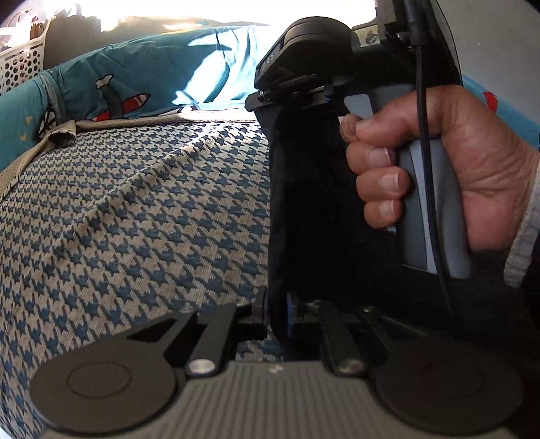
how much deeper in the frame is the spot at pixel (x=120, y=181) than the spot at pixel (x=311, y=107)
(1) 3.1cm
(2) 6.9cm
2
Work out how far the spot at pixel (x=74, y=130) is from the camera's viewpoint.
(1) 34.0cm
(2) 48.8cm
1
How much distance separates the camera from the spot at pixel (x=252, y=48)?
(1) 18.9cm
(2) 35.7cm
2
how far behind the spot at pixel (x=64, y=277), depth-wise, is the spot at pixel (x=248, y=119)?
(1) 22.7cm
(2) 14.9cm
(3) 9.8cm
1
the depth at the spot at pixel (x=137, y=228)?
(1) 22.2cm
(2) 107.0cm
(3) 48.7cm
1
